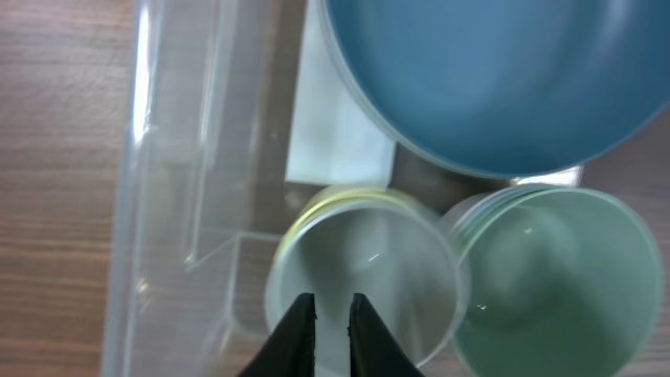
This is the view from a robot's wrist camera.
Does reaching the blue bowl near x=510, y=85 mean moving the hand left or right? Answer: For alignment with the blue bowl near x=510, y=85, the direction of travel is right.
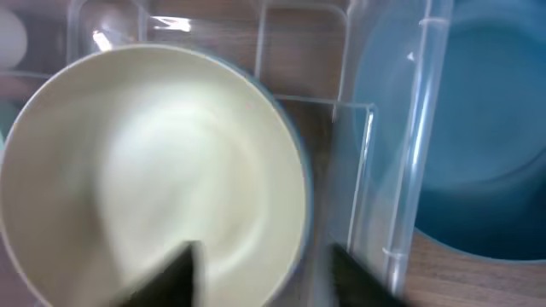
Does reaching the container near x=296, y=41 mean moving the hand left or right? Answer: For alignment with the container near x=296, y=41, the direction of travel is right.
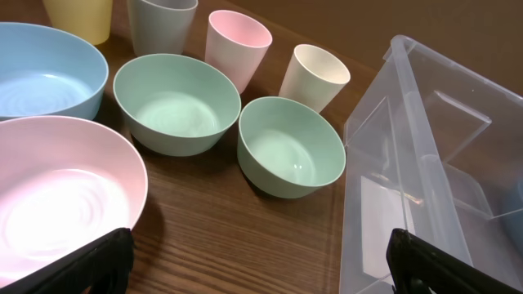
Does reaching the container near x=433, y=139 mean moving the hand left or right? Answer: For alignment with the container near x=433, y=139, the direction of travel is right.
